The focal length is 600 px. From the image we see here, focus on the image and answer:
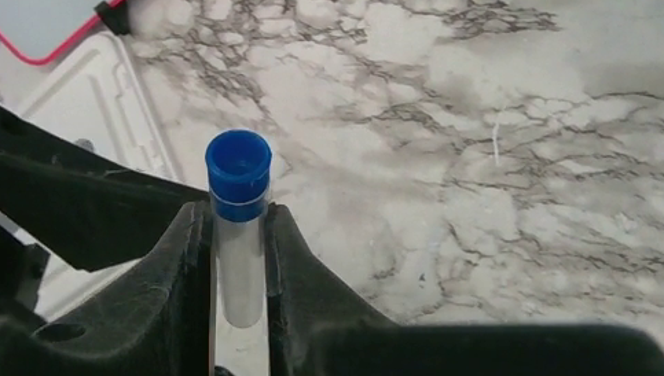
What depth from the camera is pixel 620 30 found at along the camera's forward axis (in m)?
0.35

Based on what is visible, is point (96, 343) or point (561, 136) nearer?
point (96, 343)

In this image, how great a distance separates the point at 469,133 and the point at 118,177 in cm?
25.0

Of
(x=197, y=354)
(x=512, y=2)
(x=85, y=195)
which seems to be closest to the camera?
(x=197, y=354)

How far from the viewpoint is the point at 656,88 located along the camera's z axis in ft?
1.11

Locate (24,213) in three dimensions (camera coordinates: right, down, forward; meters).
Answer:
(-0.100, 0.009, 0.185)

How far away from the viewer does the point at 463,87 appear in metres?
0.38

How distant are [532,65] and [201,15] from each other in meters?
0.27

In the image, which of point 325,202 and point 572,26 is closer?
point 572,26

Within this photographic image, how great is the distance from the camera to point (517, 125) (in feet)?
1.20

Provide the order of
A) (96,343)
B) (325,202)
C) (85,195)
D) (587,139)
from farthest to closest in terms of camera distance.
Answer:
(325,202) > (587,139) > (85,195) > (96,343)

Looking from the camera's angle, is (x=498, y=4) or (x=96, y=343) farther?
(x=498, y=4)

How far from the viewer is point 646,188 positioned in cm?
33.5

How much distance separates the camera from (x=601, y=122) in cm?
34.7

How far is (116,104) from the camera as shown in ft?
1.62

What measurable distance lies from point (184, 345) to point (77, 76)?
505mm

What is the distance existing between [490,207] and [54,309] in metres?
0.36

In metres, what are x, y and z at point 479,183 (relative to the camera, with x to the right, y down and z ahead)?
(0.087, -0.004, 0.371)

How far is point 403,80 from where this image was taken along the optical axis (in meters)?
0.40

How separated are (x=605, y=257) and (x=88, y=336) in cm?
32.2

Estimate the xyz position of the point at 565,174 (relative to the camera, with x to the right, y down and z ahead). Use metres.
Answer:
(0.130, -0.008, 0.352)

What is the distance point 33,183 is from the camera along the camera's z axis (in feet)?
0.57

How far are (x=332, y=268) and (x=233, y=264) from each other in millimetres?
267
